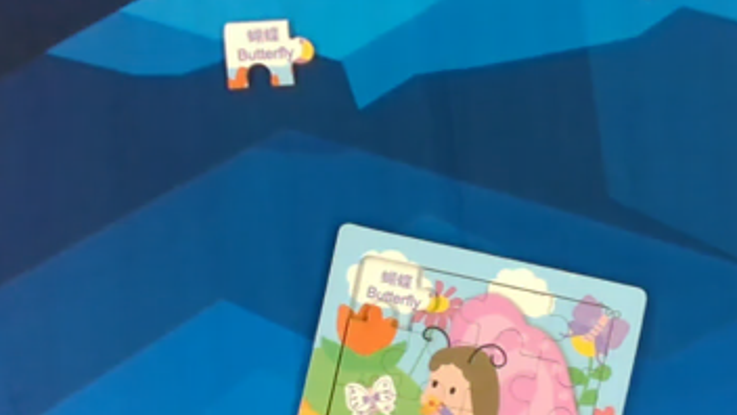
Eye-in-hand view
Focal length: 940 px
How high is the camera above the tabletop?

about 44.1 cm

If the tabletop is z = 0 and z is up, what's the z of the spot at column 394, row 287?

about 0.0 cm

